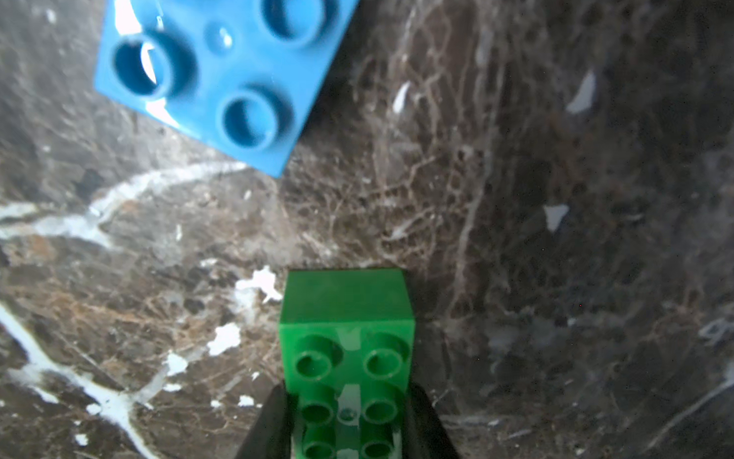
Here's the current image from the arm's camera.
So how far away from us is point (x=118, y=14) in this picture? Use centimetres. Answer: Point (x=118, y=14) sits about 4.5cm away.
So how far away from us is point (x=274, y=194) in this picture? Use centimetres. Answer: About 8.0cm from the camera.
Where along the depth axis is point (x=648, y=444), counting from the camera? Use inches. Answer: 5.9in from the camera.
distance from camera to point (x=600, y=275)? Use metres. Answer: That's 0.103m.
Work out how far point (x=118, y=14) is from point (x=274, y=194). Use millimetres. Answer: Looks like 44mm.
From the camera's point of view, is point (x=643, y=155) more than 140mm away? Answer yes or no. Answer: no
